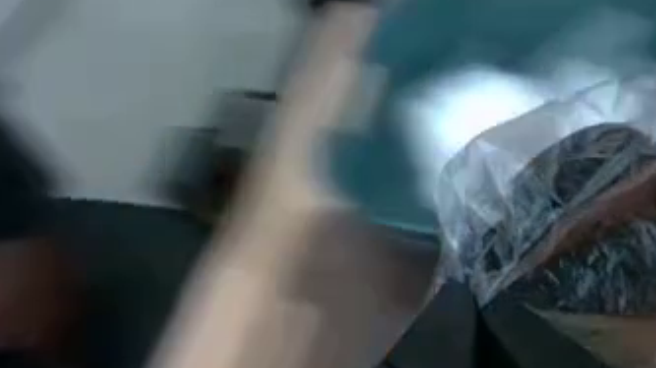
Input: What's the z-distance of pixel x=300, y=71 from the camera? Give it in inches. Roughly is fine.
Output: In this image, the depth of pixel x=300, y=71 is roughly 18 in.
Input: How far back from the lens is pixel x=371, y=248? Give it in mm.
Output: The distance from the camera to pixel x=371, y=248 is 339 mm.
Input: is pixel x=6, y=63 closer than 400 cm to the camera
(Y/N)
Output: Y
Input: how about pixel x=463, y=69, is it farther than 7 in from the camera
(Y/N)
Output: Y
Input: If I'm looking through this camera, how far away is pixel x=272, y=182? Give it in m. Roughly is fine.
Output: The range from the camera to pixel x=272, y=182 is 0.41 m.
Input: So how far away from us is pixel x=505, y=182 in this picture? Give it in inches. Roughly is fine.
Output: Pixel x=505, y=182 lies at roughly 5 in from the camera.
